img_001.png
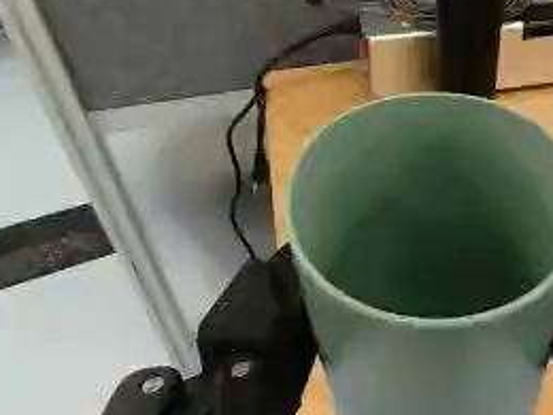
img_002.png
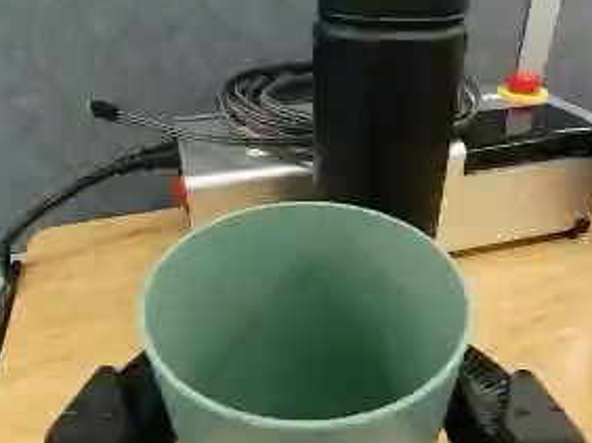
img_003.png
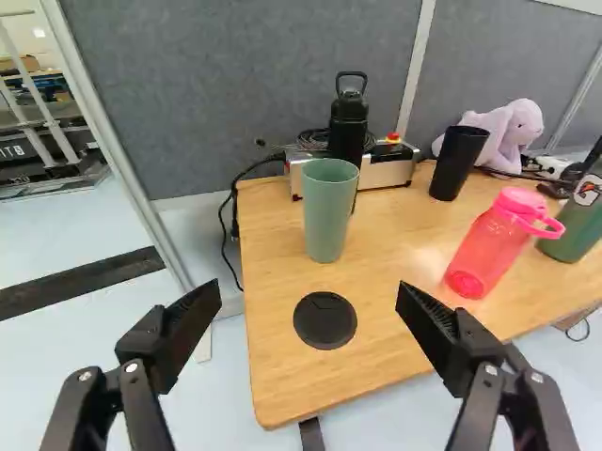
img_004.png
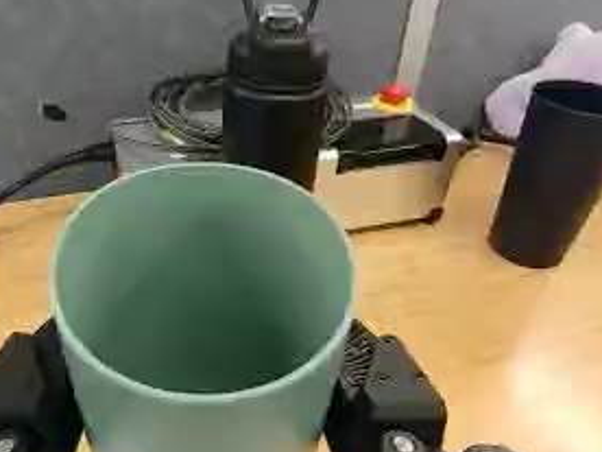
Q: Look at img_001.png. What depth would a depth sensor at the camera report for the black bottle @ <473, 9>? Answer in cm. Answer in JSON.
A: {"result_cm": 48.0}
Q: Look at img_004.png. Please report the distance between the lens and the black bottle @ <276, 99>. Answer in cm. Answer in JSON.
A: {"result_cm": 34.4}
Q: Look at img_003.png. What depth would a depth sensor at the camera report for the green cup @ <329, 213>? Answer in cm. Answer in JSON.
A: {"result_cm": 34.0}
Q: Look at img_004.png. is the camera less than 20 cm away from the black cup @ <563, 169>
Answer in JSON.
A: {"result": false}
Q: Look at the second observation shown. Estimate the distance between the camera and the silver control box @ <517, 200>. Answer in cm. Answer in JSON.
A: {"result_cm": 40.7}
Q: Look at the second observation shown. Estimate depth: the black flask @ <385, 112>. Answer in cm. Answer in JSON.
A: {"result_cm": 23.4}
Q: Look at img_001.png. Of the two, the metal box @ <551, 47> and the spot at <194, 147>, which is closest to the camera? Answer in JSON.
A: {"result": "metal box @ <551, 47>"}
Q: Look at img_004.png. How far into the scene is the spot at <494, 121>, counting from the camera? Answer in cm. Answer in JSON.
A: {"result_cm": 83.5}
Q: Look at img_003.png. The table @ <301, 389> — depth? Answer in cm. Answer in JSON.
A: {"result_cm": 26.1}
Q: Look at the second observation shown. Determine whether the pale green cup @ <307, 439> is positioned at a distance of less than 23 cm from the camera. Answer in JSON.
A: {"result": true}
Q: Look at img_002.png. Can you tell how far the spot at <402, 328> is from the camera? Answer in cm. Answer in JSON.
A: {"result_cm": 17.4}
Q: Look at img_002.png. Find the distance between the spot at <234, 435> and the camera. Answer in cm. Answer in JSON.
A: {"result_cm": 10.1}
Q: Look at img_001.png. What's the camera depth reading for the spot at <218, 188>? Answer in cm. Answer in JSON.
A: {"result_cm": 98.5}
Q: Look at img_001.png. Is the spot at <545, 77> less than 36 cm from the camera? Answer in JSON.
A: {"result": false}
